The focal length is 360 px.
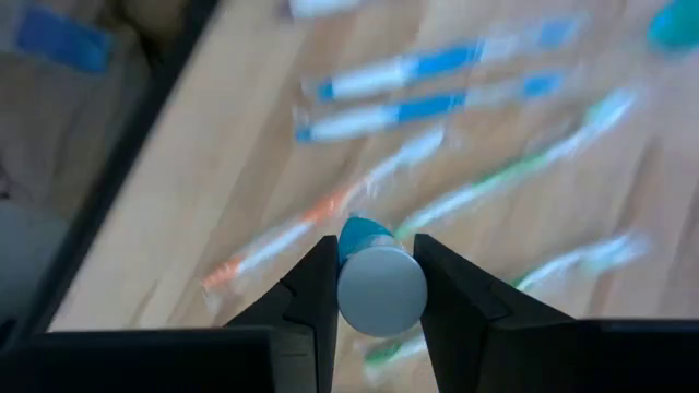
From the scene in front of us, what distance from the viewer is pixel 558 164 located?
24.3 centimetres

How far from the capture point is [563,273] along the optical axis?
9.19 inches

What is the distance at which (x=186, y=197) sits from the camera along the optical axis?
243 millimetres

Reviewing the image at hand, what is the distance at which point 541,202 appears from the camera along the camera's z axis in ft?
0.787

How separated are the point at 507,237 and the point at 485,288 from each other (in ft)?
0.605

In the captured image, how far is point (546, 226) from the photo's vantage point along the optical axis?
238 millimetres

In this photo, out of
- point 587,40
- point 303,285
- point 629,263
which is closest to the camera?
point 303,285

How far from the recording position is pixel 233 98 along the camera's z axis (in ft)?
0.824

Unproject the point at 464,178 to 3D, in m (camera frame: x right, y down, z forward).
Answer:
(0.080, -0.010, 0.242)

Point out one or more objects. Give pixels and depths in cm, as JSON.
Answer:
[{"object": "pale cap", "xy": [380, 289], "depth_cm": 8.2}, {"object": "small blue bottle", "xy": [366, 246], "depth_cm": 8.6}]

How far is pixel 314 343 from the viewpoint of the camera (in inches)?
2.29

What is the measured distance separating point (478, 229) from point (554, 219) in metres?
0.052

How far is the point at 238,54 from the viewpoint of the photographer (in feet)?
0.837

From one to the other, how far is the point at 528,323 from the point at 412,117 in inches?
8.02

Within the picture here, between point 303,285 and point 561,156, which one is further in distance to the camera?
point 561,156

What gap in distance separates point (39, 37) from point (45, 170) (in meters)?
0.164

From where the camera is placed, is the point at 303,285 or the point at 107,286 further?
the point at 107,286

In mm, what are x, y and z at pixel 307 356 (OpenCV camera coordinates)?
(-6, 25, 53)
